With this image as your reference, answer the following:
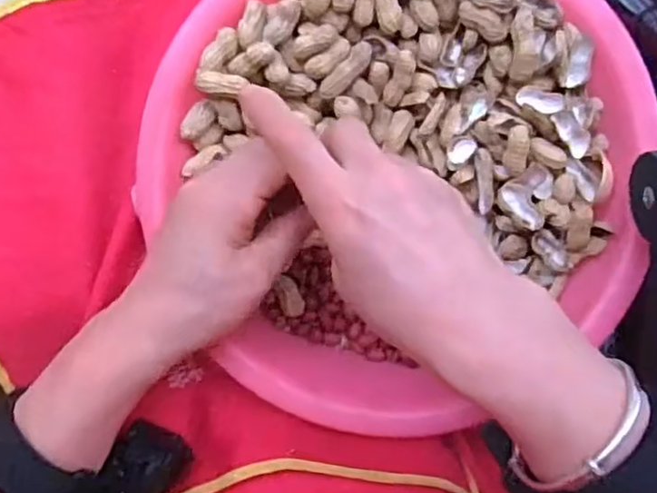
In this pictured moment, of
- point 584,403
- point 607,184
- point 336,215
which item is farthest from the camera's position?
point 607,184

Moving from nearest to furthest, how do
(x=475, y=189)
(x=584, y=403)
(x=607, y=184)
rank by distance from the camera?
1. (x=584, y=403)
2. (x=607, y=184)
3. (x=475, y=189)

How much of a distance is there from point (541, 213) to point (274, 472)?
0.629ft

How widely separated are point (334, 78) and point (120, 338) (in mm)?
174

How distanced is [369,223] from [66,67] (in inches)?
8.57

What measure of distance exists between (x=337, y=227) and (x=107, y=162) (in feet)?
0.600

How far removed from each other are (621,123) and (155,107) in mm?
244

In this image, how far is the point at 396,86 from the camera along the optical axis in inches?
13.74

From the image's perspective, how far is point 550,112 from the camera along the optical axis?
32.8 centimetres

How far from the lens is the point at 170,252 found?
28.6cm

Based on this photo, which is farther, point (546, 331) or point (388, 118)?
point (388, 118)

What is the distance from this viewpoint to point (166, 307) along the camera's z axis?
286 millimetres

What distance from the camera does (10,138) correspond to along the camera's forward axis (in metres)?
0.357

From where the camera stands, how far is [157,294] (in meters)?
0.287

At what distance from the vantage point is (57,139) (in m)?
0.363

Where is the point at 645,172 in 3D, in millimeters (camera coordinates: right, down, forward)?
(133, -31, 261)

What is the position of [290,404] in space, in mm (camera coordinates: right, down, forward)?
(-19, 81, 329)

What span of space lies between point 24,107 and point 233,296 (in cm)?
17.1

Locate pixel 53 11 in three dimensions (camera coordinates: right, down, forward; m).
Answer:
(-0.151, -0.129, 0.355)

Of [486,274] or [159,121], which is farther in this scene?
[159,121]

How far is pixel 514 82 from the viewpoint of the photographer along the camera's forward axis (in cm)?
33.6

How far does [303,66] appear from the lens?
347 millimetres
